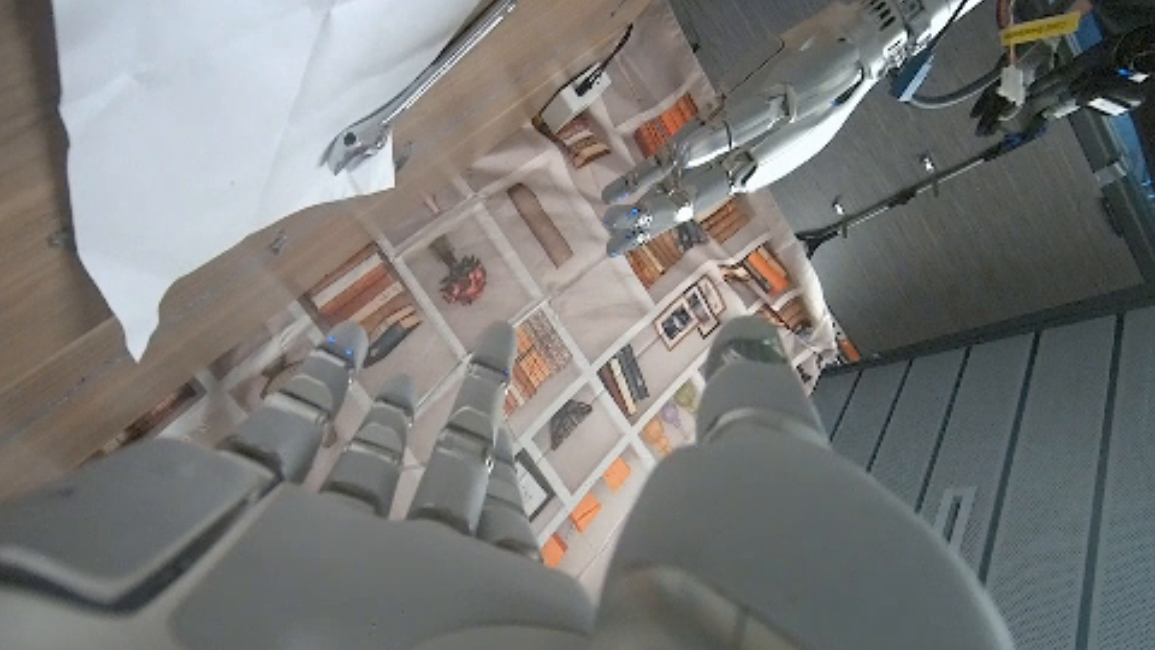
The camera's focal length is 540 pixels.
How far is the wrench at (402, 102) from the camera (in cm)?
42.7
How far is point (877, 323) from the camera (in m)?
2.282
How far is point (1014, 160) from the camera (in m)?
1.662
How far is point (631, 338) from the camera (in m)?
1.057
